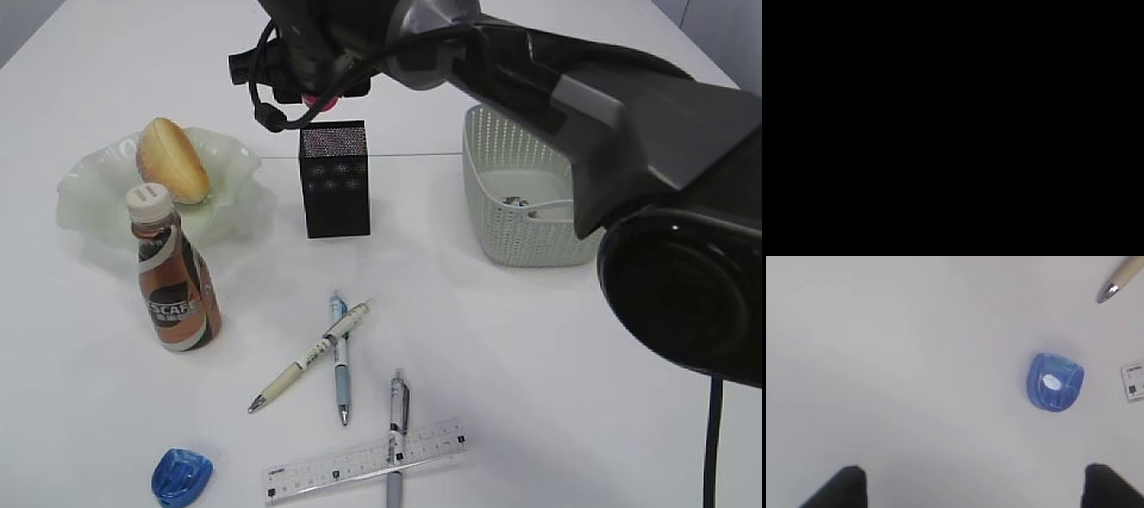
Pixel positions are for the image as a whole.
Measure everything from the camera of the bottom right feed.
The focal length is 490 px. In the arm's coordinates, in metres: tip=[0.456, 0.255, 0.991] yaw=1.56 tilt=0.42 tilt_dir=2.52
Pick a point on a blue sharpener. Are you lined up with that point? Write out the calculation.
Blue sharpener: at (1055, 383)
Where the gripper would land: (890, 406)
Error right in the picture ≈ 0.115 m
Error up in the picture ≈ 0.016 m
Picture right, in the arm's axes = (cos(yaw), sin(yaw)) = (cos(1.56), sin(1.56)) = (0.011, 1.000)
Picture up, in the arm's axes = (-sin(yaw), cos(yaw)) = (-1.000, 0.011)
Move = error right * picture right + error up * picture up = 0.115 * (0.011, 1.000) + 0.016 * (-1.000, 0.011) = (-0.015, 0.115) m
Target = tip + move = (0.456, 0.255) + (-0.015, 0.115) = (0.441, 0.370) m
Distance to move = sqrt((-0.015)^2 + 0.115^2) = 0.116 m
Lined up (within 0.02 m)? 0.116 >= 0.02, so no
